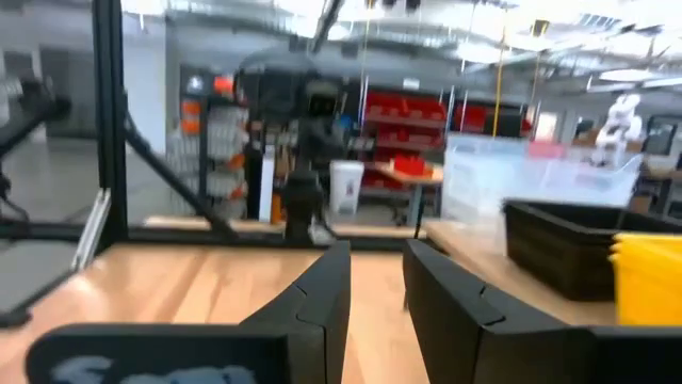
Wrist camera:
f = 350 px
Tapping the black basket @ <559, 234> on its right edge sends it which way, toward the centre or away from the centre of the image? -> Toward the centre.
Would the NumPy slice img[:, img.shape[1] // 2:] include the part of the yellow basket @ <647, 257>? -> Yes.
If this photo were rotated 180 degrees, would the black basket @ <559, 234> end up right of centre? -> No.
Suppose the image is cut down the middle and the two halves trade places. Would the part of the yellow basket @ <647, 257> then sit in the left-hand half? -> Yes.
